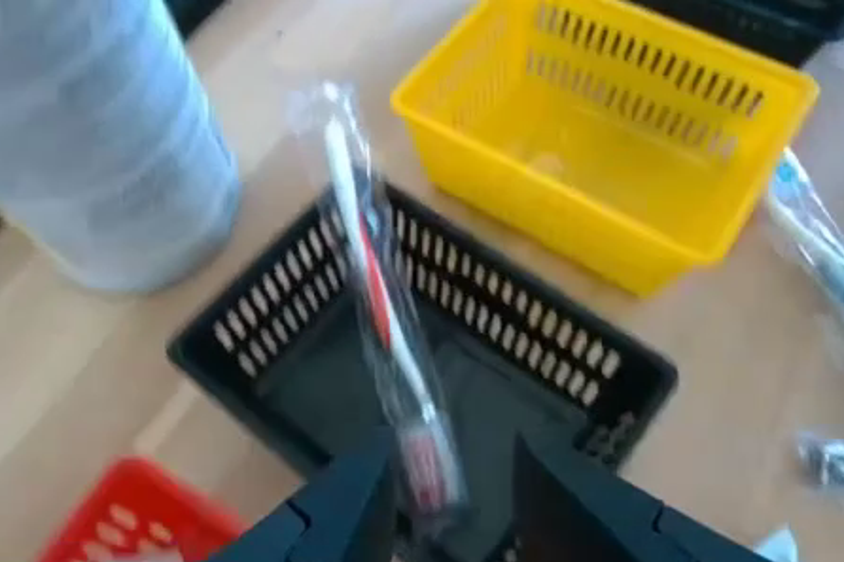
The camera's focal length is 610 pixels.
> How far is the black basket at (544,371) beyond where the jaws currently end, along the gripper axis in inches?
6.0 inches
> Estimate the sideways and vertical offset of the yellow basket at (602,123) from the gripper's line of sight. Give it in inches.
right by 3.9 inches / up by 2.2 inches
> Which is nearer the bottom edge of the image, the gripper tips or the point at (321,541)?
the point at (321,541)
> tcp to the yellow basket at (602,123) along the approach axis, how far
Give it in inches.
9.8 inches
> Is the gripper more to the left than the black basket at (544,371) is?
yes
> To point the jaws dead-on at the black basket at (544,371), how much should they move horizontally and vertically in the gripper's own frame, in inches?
right by 2.1 inches / down by 1.8 inches
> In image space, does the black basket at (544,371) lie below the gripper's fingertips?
no
